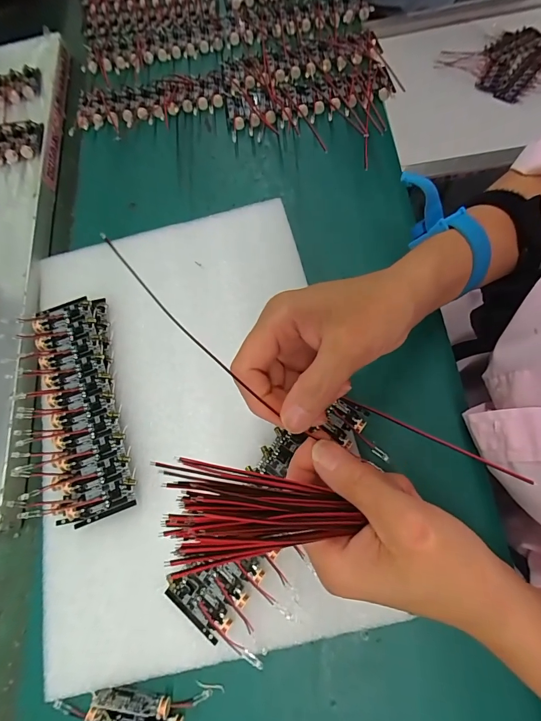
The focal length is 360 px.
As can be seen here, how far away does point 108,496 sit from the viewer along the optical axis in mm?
235

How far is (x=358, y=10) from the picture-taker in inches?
15.58

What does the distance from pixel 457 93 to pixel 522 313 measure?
714 mm

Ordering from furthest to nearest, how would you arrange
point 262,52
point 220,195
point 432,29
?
point 432,29 > point 262,52 > point 220,195

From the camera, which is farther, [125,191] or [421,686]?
[125,191]

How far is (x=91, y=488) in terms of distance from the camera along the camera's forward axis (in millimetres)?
237

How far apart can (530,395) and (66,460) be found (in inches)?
11.45

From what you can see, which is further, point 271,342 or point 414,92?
point 414,92

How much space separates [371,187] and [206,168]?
15.6 centimetres

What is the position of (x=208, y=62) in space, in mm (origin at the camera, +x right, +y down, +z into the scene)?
(-68, -323, 393)

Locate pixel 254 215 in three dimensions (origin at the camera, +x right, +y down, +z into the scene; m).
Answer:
(-0.014, -0.125, 0.313)

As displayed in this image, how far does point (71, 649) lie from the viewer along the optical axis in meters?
0.218

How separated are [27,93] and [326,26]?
327 mm

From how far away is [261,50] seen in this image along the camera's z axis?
39.2 centimetres

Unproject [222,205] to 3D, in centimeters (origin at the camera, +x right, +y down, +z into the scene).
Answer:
(-4.4, -14.1, 33.1)

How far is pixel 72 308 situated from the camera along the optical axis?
0.282 meters

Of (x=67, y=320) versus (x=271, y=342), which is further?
(x=67, y=320)

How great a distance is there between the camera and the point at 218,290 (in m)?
0.292

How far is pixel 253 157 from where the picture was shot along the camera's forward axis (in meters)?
0.352

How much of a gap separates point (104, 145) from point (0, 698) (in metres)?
0.452

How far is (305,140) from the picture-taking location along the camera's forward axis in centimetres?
34.2

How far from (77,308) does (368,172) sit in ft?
0.899

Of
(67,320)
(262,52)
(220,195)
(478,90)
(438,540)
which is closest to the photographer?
(438,540)
